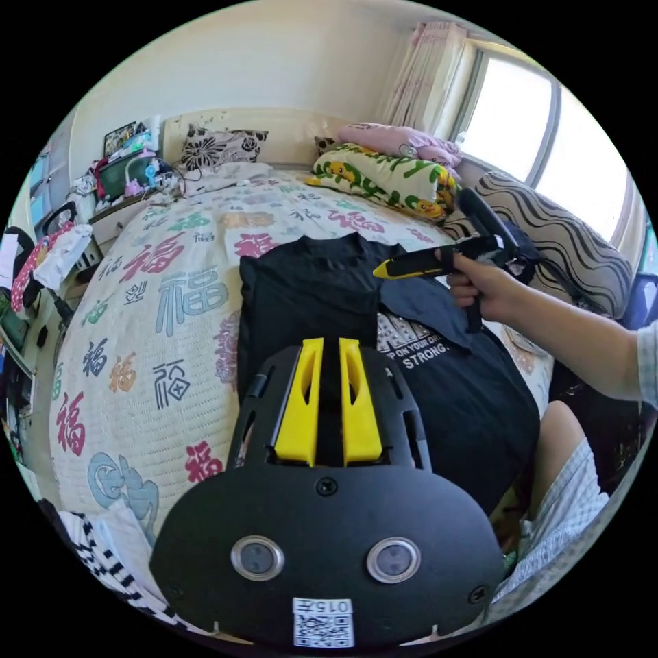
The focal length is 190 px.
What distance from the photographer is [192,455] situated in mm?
171

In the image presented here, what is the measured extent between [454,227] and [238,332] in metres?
1.27

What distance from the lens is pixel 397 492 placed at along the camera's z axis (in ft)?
0.14

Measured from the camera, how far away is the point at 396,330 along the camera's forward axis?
1.128ft

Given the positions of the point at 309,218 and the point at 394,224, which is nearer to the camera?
the point at 309,218

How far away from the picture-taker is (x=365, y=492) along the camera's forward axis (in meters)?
0.04

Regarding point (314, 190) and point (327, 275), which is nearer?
point (327, 275)

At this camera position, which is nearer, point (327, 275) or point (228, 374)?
point (228, 374)

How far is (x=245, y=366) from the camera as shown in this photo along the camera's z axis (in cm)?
25.1

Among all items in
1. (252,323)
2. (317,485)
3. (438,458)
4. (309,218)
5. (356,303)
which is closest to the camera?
(317,485)

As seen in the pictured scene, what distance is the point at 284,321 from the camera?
312 millimetres

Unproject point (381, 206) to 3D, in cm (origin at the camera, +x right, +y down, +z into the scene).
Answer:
(30.0, -77.0, 98.2)

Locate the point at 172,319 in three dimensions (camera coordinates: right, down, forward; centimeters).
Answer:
(-28.4, -2.8, 27.3)

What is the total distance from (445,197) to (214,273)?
137.2 centimetres

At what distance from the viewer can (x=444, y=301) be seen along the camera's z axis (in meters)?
0.43

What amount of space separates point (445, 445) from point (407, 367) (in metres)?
0.14

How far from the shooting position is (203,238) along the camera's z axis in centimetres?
44.5

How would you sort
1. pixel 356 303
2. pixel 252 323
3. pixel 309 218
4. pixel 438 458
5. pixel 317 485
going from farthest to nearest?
pixel 309 218
pixel 356 303
pixel 252 323
pixel 438 458
pixel 317 485

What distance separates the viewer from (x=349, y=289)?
1.269 feet

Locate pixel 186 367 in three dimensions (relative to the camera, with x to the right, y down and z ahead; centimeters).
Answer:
(-21.4, 4.7, 23.5)

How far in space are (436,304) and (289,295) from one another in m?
0.33

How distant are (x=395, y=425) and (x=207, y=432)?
0.24 metres

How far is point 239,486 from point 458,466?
1.001ft
